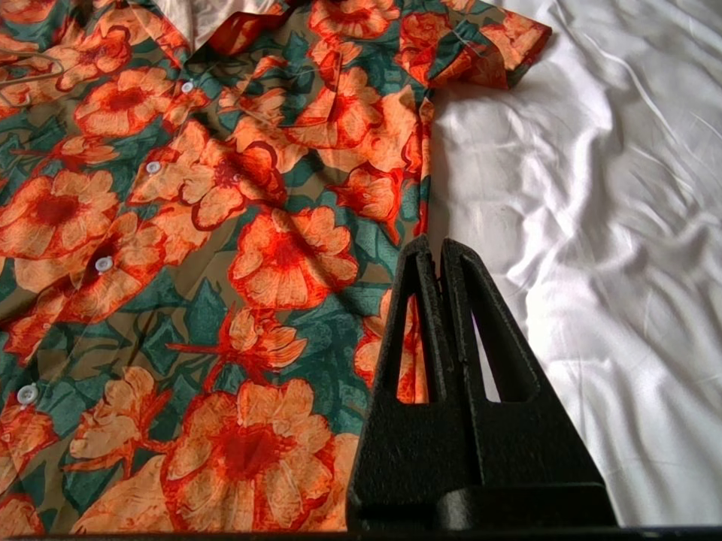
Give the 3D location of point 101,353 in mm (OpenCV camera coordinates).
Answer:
(-179, 58, 351)

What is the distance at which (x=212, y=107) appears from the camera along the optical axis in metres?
0.479

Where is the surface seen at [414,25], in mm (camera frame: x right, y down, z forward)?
(56, -255, 499)

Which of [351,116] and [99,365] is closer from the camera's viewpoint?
[99,365]

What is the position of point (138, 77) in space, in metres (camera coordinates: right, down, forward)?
(-0.228, -0.200, 0.520)

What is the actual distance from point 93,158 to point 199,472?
31.6cm

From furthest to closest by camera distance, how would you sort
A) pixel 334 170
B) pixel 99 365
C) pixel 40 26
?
pixel 40 26, pixel 334 170, pixel 99 365

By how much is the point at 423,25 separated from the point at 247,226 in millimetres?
287

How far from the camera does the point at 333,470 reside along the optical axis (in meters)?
0.290

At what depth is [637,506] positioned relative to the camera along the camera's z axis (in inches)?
10.25

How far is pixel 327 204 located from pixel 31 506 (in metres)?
0.272

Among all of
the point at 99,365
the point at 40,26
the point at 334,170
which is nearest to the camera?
the point at 99,365

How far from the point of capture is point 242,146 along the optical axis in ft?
1.475

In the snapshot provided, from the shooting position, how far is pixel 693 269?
333 mm

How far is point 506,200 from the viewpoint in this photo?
1.257 ft

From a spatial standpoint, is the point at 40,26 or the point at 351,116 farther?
the point at 40,26

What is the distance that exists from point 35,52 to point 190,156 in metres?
0.278

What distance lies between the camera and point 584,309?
1.056 feet

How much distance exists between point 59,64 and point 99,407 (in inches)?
16.64

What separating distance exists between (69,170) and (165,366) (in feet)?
0.757

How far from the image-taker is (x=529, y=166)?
0.399 meters

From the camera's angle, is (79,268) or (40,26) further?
(40,26)

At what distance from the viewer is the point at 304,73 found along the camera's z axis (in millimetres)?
502
